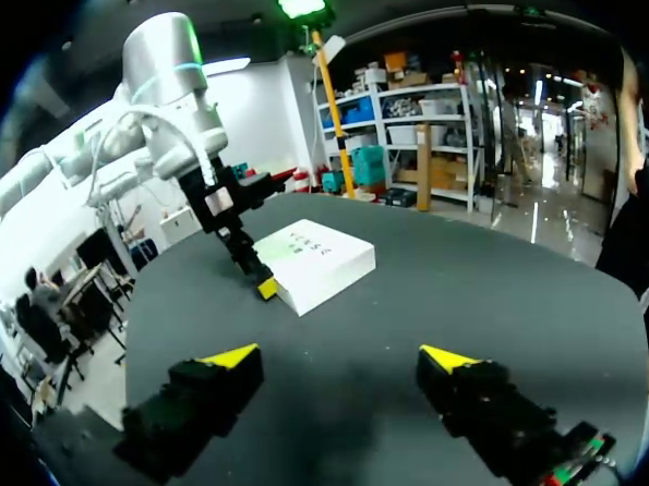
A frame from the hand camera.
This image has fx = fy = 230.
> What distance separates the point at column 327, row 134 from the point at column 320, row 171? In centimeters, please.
62.9
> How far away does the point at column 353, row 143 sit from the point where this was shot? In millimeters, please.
2986
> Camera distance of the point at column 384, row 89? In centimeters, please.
232.0
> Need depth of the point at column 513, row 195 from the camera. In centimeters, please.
239.9
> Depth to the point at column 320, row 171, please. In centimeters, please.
361.2
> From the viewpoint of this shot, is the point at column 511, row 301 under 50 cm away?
yep
